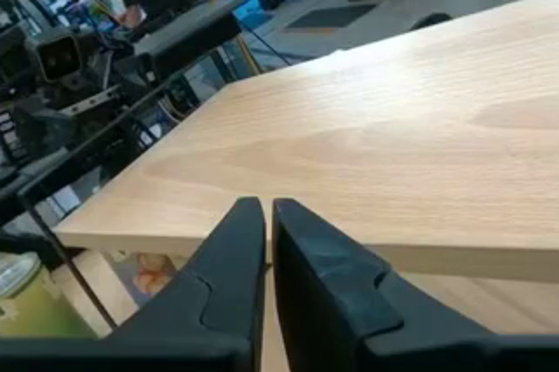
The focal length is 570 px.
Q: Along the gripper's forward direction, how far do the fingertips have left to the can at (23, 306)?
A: Approximately 11.8 inches
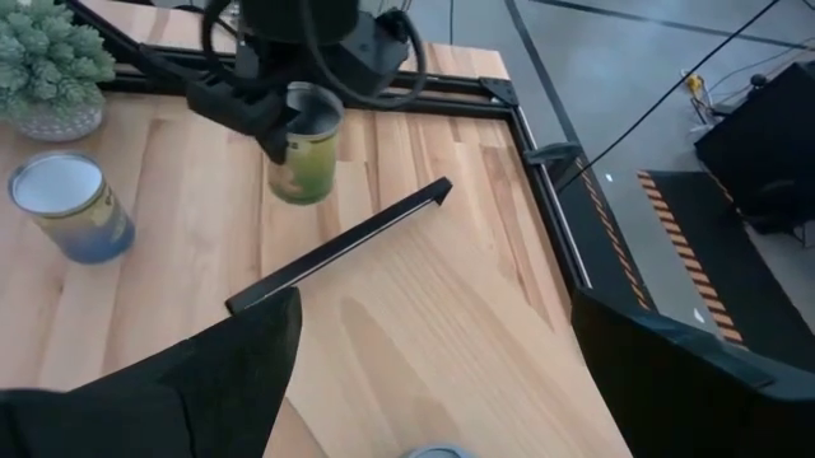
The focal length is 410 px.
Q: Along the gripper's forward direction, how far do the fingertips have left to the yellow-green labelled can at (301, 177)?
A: Approximately 11.1 inches
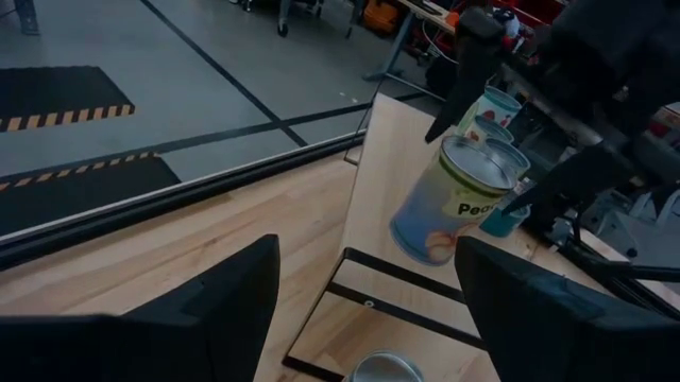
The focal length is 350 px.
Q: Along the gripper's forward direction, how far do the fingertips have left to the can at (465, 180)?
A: Approximately 5.7 inches
